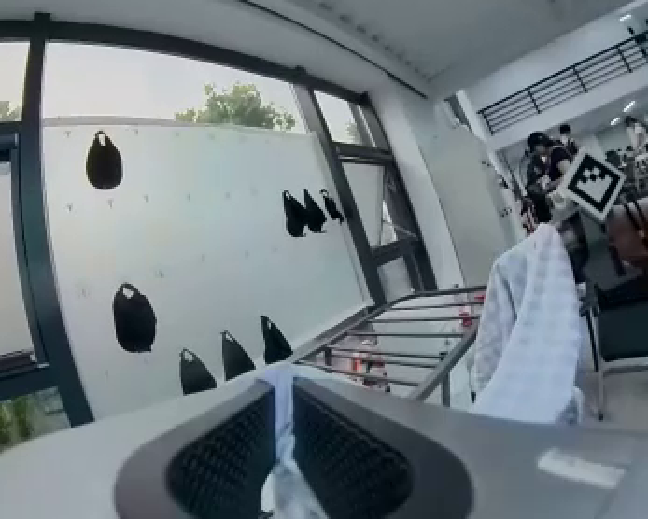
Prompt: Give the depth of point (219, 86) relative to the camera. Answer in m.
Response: 1.370 metres.

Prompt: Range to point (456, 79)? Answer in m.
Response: 2.919 metres.

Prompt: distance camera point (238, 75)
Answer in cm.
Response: 149.4 centimetres.

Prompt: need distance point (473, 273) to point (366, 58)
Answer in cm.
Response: 200.0 centimetres.

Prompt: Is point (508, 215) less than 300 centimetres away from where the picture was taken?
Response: Yes.

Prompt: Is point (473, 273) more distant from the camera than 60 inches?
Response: Yes.

